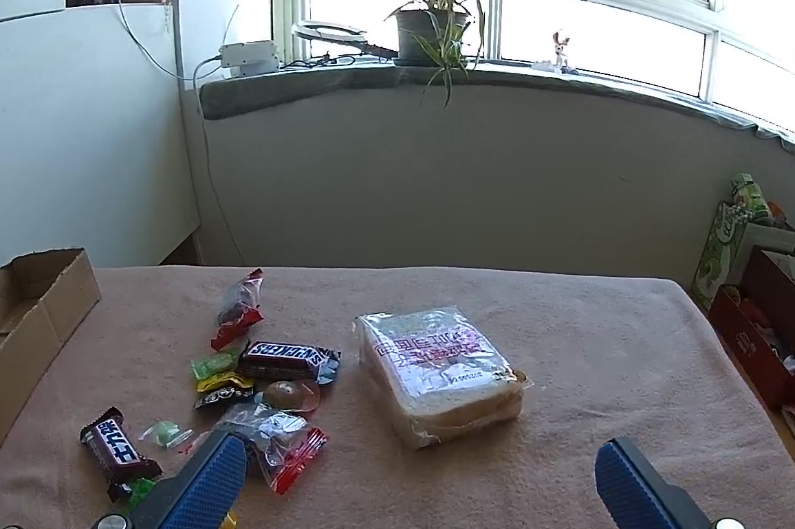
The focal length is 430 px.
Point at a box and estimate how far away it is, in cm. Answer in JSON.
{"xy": [730, 241], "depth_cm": 70.9}
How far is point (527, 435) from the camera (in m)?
0.258
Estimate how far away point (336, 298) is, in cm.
39.0
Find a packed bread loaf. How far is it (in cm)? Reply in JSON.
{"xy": [447, 383], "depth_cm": 24.4}
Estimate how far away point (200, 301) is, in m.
0.383
